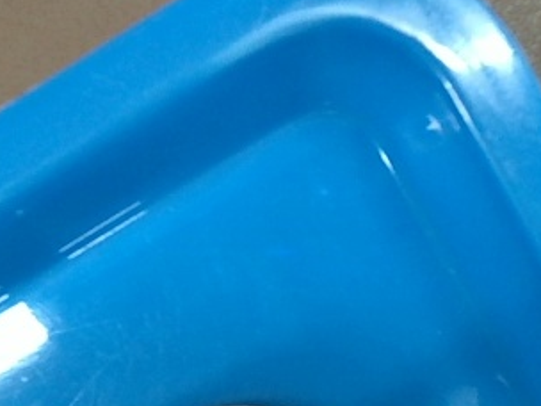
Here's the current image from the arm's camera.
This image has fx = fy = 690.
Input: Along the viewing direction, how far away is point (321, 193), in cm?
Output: 14.7 cm.
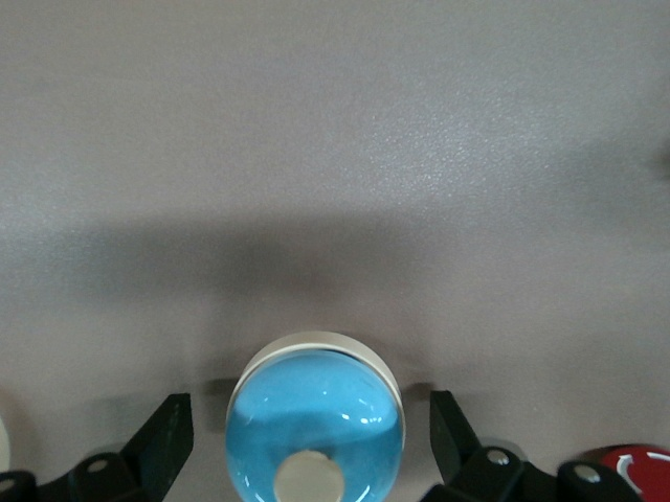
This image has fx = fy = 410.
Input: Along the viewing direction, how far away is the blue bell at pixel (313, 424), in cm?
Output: 11.9 cm.
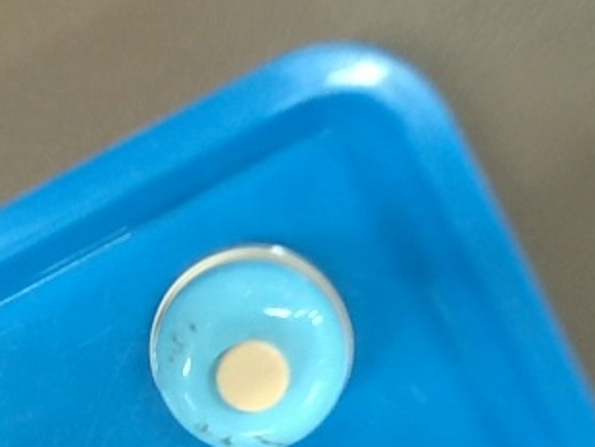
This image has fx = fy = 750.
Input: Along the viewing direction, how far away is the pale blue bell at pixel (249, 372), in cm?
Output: 20.8 cm.
